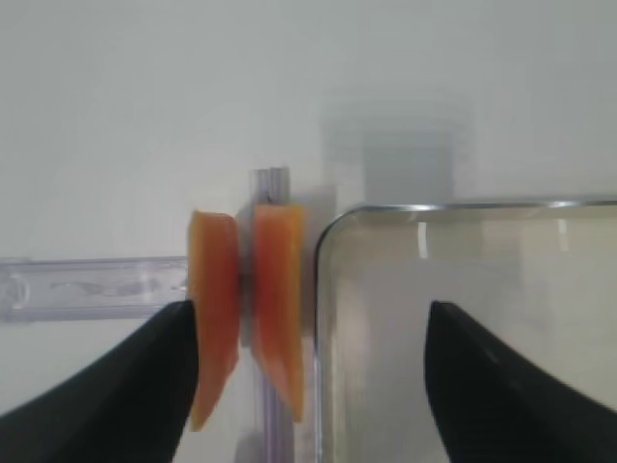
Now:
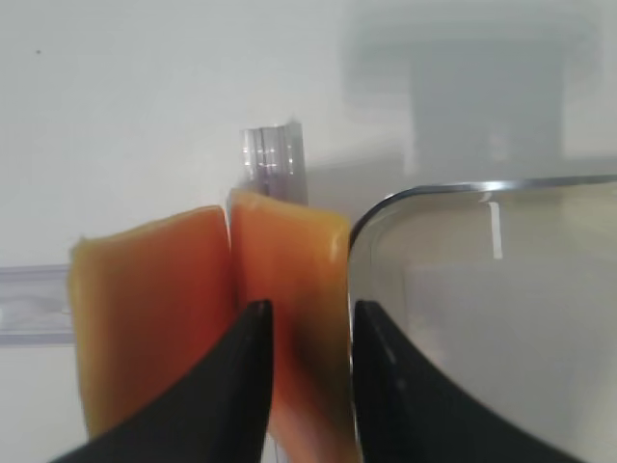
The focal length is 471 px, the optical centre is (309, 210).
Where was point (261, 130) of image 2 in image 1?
[263, 171]
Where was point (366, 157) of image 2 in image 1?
[332, 190]
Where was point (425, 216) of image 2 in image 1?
[370, 229]
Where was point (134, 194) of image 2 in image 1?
[169, 213]
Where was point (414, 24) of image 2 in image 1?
[362, 109]
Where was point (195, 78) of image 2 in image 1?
[219, 136]
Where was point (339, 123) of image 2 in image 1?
[315, 168]
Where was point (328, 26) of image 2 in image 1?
[309, 107]
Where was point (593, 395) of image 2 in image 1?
hidden
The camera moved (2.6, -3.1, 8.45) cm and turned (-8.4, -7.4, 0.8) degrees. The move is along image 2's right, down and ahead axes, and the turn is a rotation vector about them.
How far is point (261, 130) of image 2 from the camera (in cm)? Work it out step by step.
In image 1: (263, 171)
Lens distortion: small
Corrected for the turn = (263, 171) rotated by (8.4, 7.4, -0.8) degrees = (323, 101)
Parallax in x = 323 - 261 = 62 px
Pixels from centre = 323 - 309 = 14 px
Depth = (focal length * move right - pixels from centre * move ahead) / parallax = (471 * 2.6 - 14 * 8.45) / 62 = (1224.6 - 118.3) / 62 = 1106.3 / 62 = 17.8 cm
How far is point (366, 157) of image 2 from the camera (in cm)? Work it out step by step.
In image 1: (332, 190)
Lens distortion: small
Corrected for the turn = (332, 190) rotated by (8.4, 7.4, -0.8) degrees = (394, 118)
Parallax in y = 118 - 157 = -39 px
Pixels from centre = 118 - 210 = -92 px
Depth = (focal length * move down - pixels from centre * move ahead) / parallax = (471 * (-3.1) - (-92) * 8.45) / (-39) = (-1460.1 - (-777.4)) / (-39) = -682.7 / (-39) = 17.5 cm
